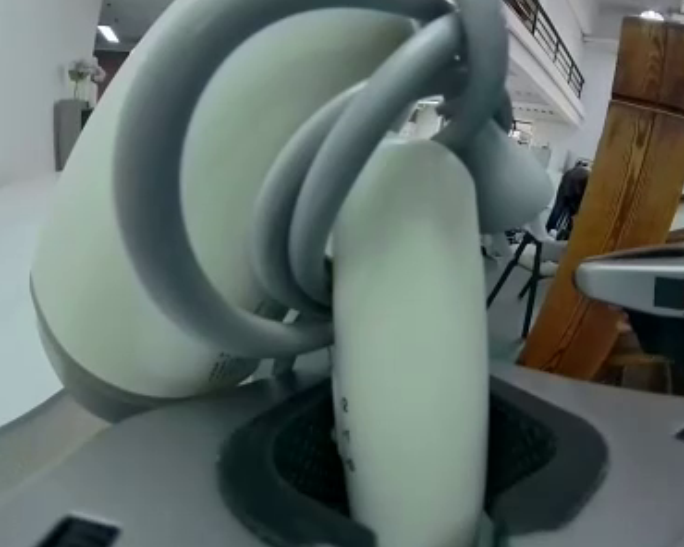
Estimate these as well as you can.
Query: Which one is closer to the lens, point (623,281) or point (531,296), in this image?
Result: point (623,281)
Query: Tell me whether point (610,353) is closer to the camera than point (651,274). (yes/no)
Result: no
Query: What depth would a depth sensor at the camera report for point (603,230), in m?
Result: 0.326 metres
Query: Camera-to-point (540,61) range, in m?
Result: 2.660 metres
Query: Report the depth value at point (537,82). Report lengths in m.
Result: 2.929 metres
